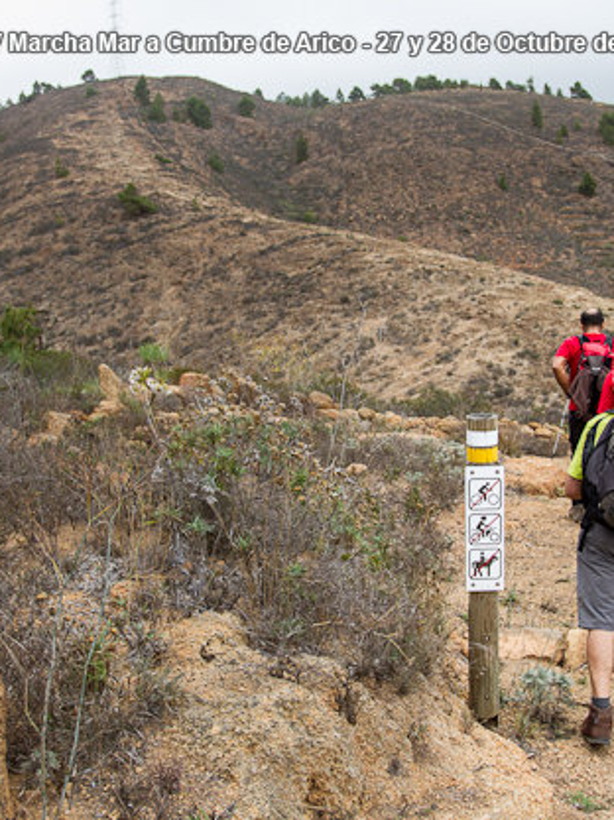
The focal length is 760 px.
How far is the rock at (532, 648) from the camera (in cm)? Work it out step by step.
Endpoints: (499, 642), (565, 647)
Actual size ≈ 35.2 cm
Apparent size = √((565 − 499)² + (647 − 642)²) = 66 px
Distance from the camera = focal length × actual size / apparent size = 760 × 35.2 / 66 = 405.3 cm
